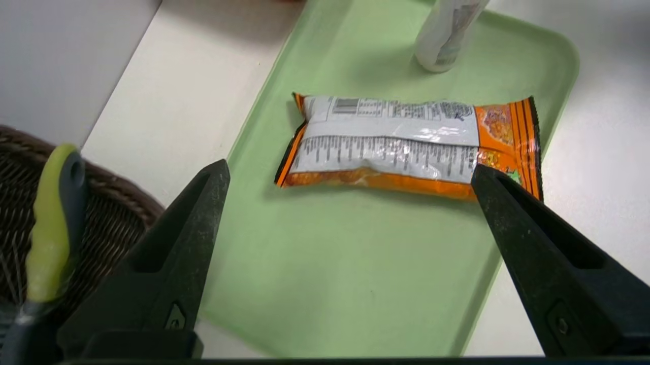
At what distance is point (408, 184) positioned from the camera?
0.874 feet

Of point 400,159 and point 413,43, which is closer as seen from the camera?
point 400,159

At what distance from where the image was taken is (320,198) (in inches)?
12.41

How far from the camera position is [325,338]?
0.295 metres

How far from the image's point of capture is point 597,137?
296mm

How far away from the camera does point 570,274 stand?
73 mm

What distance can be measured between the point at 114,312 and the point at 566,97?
0.369 metres

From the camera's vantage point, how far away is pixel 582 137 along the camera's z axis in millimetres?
298

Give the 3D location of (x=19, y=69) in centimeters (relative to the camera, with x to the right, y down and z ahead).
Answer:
(-25.2, -9.5, 26.8)

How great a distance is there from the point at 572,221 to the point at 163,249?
0.333 m

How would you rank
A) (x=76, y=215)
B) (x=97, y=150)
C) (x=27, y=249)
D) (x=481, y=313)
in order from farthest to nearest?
(x=97, y=150), (x=27, y=249), (x=481, y=313), (x=76, y=215)

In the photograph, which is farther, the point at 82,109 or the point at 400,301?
the point at 82,109

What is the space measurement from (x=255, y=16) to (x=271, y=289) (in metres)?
0.287

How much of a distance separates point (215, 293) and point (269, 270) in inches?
2.26

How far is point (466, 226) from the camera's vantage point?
0.296 metres

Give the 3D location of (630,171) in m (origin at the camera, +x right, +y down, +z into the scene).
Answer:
(0.273, -0.012, 0.288)

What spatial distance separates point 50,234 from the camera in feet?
0.715

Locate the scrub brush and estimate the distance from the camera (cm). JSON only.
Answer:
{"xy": [48, 238], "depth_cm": 21.9}
